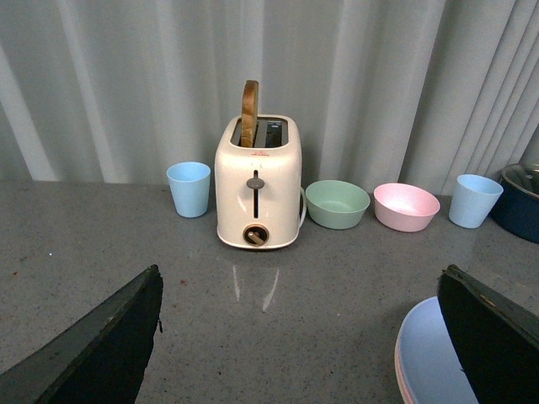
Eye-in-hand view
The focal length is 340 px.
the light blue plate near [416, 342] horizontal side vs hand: right
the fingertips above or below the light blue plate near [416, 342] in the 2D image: above
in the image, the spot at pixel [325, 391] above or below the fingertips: below
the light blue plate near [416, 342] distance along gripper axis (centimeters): 18
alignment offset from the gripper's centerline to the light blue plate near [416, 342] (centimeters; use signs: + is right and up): 16, -26
